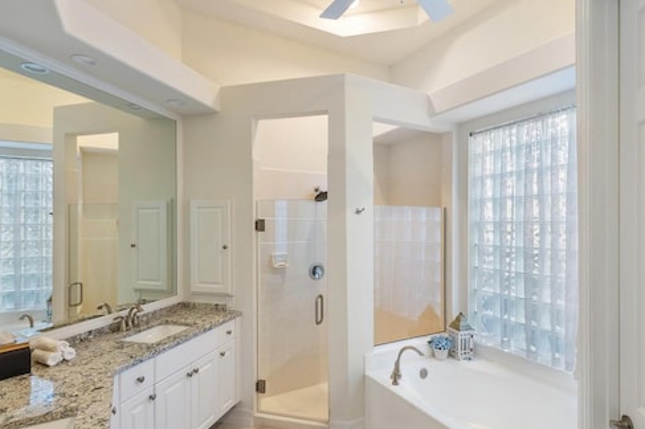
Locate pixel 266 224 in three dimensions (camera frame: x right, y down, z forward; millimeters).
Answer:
(-452, 89, 2992)

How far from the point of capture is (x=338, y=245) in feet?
8.53

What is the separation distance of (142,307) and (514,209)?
2721 mm

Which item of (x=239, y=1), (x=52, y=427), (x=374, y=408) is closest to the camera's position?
(x=52, y=427)

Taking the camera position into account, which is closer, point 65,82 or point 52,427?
point 52,427

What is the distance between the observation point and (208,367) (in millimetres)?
2407

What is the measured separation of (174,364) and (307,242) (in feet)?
4.89

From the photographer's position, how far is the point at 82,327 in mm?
2176

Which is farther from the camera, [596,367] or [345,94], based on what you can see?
[345,94]

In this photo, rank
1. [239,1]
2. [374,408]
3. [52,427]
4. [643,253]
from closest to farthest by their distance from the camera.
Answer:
1. [643,253]
2. [52,427]
3. [374,408]
4. [239,1]

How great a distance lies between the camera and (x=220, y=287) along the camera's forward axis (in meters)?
2.83

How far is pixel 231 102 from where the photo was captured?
2.91 meters

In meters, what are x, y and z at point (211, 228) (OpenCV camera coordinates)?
(-0.87, 0.12, 2.89)

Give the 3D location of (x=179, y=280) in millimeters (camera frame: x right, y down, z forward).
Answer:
(-1144, 535, 2930)

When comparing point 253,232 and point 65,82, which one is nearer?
point 65,82

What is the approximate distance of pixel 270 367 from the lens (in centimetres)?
298

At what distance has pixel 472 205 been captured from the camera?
2899 millimetres

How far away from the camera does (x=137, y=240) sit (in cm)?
271

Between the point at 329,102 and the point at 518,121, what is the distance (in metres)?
1.36

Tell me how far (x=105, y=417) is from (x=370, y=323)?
178 cm

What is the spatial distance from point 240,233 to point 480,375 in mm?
2101

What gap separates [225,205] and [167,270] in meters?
0.69

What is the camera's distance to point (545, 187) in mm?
2297
